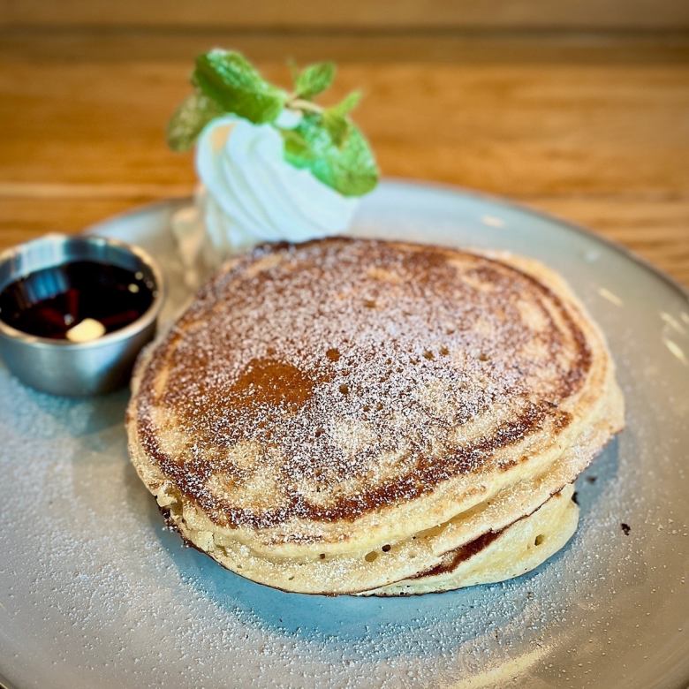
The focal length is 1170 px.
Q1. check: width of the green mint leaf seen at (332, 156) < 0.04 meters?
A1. Yes.

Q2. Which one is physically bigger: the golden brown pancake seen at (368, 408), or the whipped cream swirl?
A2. The golden brown pancake.

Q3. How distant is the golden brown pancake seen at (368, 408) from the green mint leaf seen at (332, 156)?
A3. 0.110 meters.

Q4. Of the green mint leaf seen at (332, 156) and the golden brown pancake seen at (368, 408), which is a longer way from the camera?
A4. The green mint leaf.

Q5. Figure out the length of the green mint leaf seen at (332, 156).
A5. 0.038 meters.

